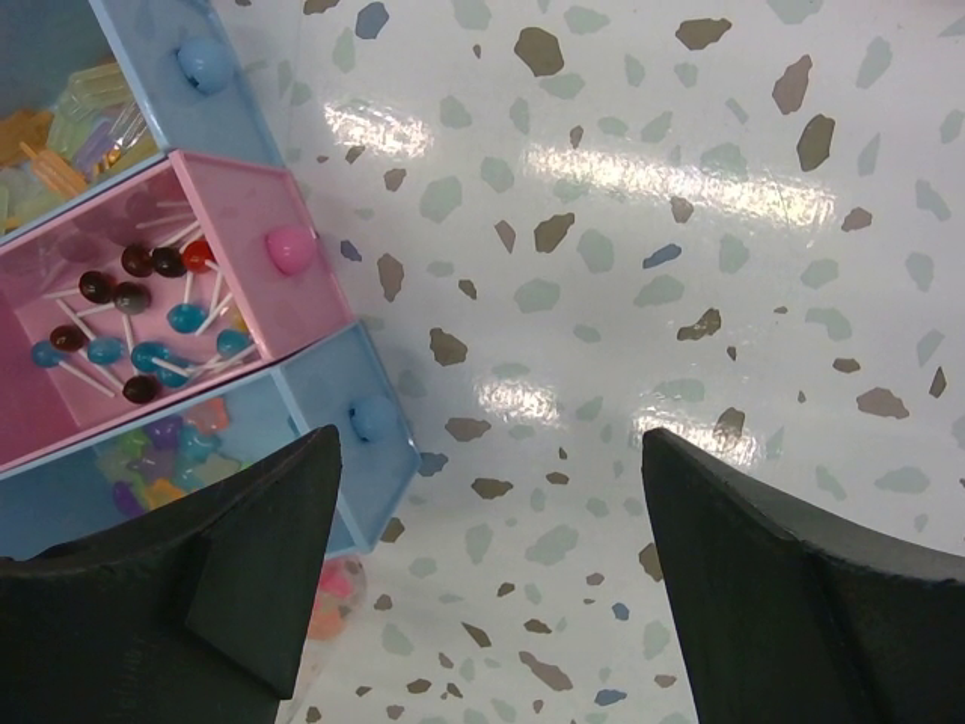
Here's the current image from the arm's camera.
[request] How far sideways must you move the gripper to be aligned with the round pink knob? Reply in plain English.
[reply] Something like 7.6 cm to the left.
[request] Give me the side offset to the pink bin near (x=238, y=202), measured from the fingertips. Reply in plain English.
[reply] Around 9.2 cm to the left.
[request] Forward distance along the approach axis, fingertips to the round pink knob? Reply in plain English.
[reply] 9.9 cm ahead.
